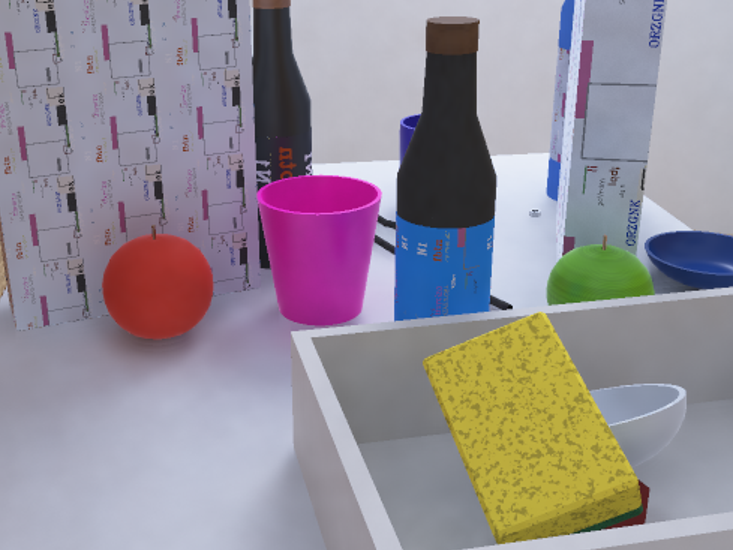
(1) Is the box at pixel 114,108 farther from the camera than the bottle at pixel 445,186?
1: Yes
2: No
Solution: 1
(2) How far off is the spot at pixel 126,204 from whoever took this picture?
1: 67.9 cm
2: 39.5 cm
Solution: 1
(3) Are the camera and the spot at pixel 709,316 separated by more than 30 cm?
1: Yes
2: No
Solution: 1
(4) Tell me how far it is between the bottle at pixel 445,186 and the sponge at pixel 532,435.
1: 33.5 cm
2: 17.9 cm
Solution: 2
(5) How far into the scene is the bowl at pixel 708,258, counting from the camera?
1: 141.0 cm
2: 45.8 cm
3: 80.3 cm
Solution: 3
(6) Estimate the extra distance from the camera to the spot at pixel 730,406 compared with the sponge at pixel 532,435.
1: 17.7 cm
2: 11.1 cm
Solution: 1
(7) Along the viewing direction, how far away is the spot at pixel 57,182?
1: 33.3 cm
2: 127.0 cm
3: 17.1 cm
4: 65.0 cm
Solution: 4
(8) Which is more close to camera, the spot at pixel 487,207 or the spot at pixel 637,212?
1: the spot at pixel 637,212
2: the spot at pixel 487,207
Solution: 2
